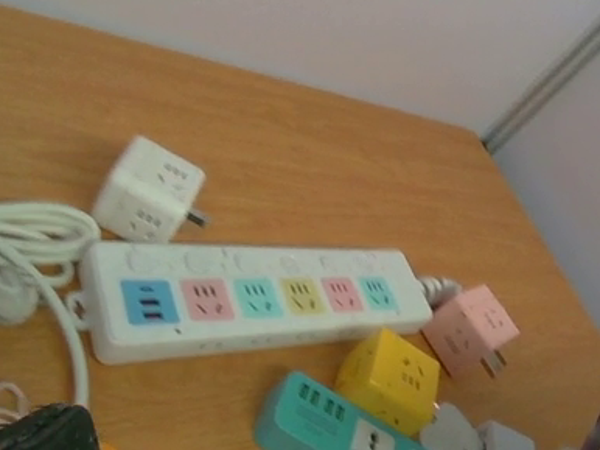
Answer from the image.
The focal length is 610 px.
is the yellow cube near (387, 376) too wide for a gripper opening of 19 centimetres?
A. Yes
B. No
B.
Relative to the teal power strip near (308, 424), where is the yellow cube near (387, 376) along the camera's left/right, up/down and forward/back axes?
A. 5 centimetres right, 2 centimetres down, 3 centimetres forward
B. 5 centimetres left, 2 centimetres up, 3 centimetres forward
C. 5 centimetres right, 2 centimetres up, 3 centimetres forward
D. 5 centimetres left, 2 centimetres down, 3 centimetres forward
C.
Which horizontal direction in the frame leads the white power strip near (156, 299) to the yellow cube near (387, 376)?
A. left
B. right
B.
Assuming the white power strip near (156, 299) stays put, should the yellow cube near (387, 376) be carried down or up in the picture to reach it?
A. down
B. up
B.
